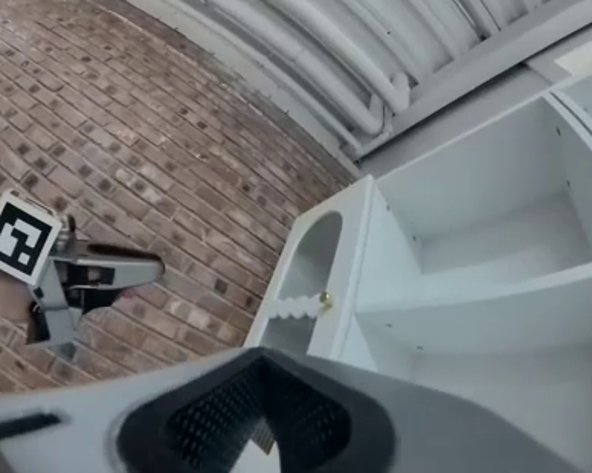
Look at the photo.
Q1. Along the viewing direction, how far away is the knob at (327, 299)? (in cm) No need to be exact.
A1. ~39 cm

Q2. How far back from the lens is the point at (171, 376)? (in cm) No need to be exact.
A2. ~7 cm

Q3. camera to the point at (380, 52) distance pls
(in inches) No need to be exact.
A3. ~40 in

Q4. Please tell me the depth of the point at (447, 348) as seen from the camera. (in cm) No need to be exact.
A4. ~37 cm

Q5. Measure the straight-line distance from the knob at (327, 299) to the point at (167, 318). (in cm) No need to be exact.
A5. ~44 cm

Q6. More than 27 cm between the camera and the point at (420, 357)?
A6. yes

